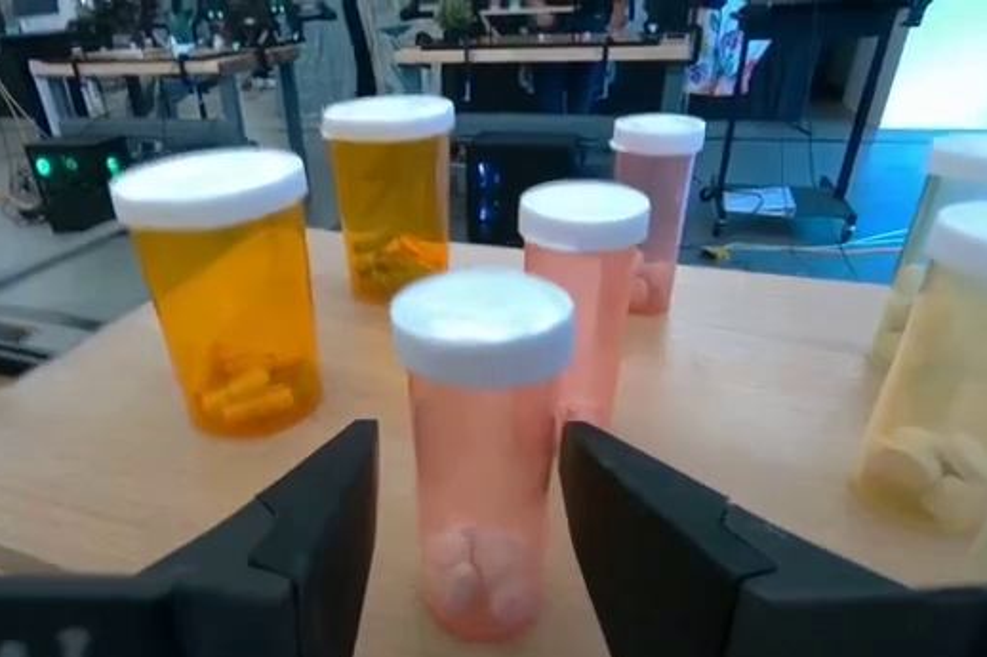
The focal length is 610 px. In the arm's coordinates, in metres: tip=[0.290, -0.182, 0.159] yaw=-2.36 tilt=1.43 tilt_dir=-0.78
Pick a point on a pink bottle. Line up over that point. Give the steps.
Pink bottle: pixel (481, 320)
Spot straight below the gripper: (473, 443)
Offset right in the image ≈ 0.001 m
Offset up in the image ≈ -0.007 m, ignoring height (the point only appears above the landing spot because of the viewpoint)
Image right, in the arm's axes = (cos(yaw), sin(yaw)) = (cos(-2.36), sin(-2.36)) = (-0.710, -0.704)
Image up, in the arm's axes = (-sin(yaw), cos(yaw)) = (0.704, -0.710)
Move = offset right × image right + offset up × image up = 0.001 × (-0.710, -0.704) + (-0.007) × (0.704, -0.710) = (-0.006, 0.004) m
Target = tip + move = (0.290, -0.182) + (-0.006, 0.004) = (0.284, -0.178) m
Distance to move = √((-0.006)² + 0.004²) = 0.007 m
Lined up already (within 0.02 m)? 0.007 < 0.02, so yes
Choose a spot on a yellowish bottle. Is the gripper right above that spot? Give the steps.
Yellowish bottle: pixel (210, 206)
Spot straight below the gripper: (473, 443)
Offset right in the image ≈ -0.053 m
Offset up in the image ≈ 0.046 m
Image right, in the arm's axes = (cos(yaw), sin(yaw)) = (cos(-2.36), sin(-2.36)) = (-0.710, -0.704)
Image up, in the arm's axes = (-sin(yaw), cos(yaw)) = (0.704, -0.710)
Move = offset right × image right + offset up × image up = -0.053 × (-0.710, -0.704) + 0.046 × (0.704, -0.710) = (0.070, 0.005) m
Target = tip + move = (0.290, -0.182) + (0.070, 0.005) = (0.360, -0.177) m
Distance to move = √(0.070² + 0.005²) = 0.070 m
Lined up (within 0.02 m)? 0.070 ≥ 0.02, so no
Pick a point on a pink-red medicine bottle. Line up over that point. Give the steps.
Pink-red medicine bottle: pixel (658, 139)
Spot straight below the gripper: (473, 443)
Offset right in the image ≈ 0.066 m
Offset up in the image ≈ 0.106 m
Image right, in the arm's axes = (cos(yaw), sin(yaw)) = (cos(-2.36), sin(-2.36)) = (-0.710, -0.704)
Image up, in the arm's axes = (-sin(yaw), cos(yaw)) = (0.704, -0.710)
Move = offset right × image right + offset up × image up = 0.066 × (-0.710, -0.704) + 0.106 × (0.704, -0.710) = (0.028, -0.122) m
Target = tip + move = (0.290, -0.182) + (0.028, -0.122) = (0.318, -0.304) m
Distance to move = √(0.028² + (-0.122)²) = 0.125 m
Lined up already (within 0.02 m)? 0.125 ≥ 0.02, so no
